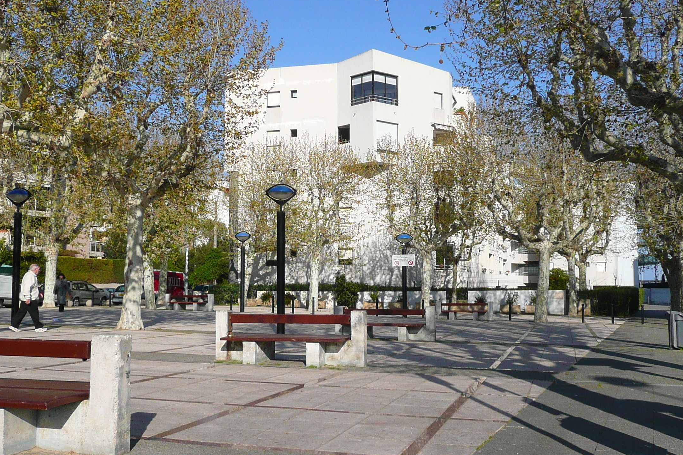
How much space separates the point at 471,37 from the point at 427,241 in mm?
21893

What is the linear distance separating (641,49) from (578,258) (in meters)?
28.5

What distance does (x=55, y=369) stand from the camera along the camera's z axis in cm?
1086

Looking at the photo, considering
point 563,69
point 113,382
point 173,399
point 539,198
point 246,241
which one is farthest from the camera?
point 246,241

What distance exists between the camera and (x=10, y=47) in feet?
54.7

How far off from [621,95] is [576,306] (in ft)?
76.3

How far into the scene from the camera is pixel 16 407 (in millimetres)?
5535

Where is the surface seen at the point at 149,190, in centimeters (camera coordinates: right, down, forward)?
(-505, -97, 1938)

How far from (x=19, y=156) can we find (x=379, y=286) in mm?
26343

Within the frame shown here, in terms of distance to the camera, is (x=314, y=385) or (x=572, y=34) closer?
(x=314, y=385)

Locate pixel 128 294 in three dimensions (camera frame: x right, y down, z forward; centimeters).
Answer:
(-561, 177, 1948)

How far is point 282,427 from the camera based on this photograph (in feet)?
24.0

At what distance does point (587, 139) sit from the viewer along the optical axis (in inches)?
589

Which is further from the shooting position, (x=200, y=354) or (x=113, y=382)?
(x=200, y=354)

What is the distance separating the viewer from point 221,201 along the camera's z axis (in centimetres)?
4183

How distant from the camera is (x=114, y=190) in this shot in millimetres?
21716

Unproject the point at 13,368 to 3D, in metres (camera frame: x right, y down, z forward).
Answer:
(-4.79, 2.06, 10.82)

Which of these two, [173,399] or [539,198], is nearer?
[173,399]

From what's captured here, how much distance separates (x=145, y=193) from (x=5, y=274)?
20697 millimetres

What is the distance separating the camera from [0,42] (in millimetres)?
16149

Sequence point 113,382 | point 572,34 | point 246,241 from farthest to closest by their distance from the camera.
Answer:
point 246,241 > point 572,34 > point 113,382

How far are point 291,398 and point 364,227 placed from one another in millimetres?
39522

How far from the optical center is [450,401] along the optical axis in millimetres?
9129
